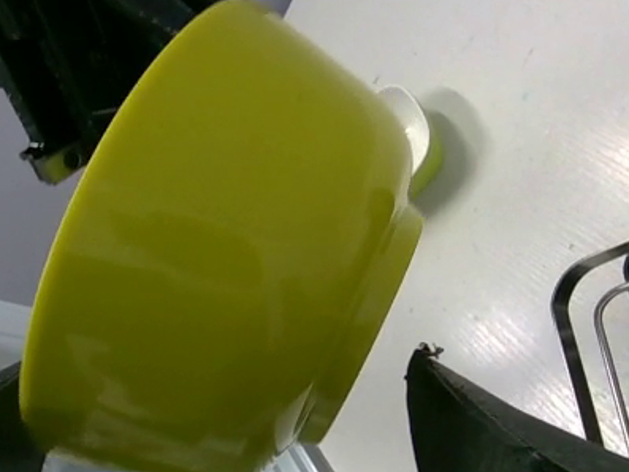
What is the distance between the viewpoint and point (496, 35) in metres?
0.543

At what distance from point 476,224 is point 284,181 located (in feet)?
1.404

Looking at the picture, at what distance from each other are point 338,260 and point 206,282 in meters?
0.023

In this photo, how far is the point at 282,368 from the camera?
107 millimetres

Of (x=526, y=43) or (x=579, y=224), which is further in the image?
(x=526, y=43)

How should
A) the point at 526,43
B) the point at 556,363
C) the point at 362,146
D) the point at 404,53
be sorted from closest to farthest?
the point at 362,146
the point at 556,363
the point at 526,43
the point at 404,53

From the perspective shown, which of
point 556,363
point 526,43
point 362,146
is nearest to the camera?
point 362,146

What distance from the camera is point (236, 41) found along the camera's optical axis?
10.9cm

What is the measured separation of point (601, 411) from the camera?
0.405 meters

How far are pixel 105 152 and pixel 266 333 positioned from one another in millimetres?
39

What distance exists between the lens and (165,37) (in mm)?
170

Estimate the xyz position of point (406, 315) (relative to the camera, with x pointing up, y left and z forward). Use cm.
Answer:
(-7.0, -7.8, 54.3)

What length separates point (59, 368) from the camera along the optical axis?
0.324ft

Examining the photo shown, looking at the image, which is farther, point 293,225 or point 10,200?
point 10,200

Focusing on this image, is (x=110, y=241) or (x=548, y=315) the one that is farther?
(x=548, y=315)

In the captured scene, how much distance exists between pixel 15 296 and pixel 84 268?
87.2 centimetres

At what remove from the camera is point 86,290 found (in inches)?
3.73

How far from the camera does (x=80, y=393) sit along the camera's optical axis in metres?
0.101

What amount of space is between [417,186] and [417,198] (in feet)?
0.071

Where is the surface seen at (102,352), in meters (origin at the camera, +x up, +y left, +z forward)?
(-0.019, 0.035, 0.098)

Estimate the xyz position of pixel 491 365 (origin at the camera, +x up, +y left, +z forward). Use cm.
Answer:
(-9.7, -13.1, 47.1)

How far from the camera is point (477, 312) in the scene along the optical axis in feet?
1.612

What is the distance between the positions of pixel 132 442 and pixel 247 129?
5.9cm
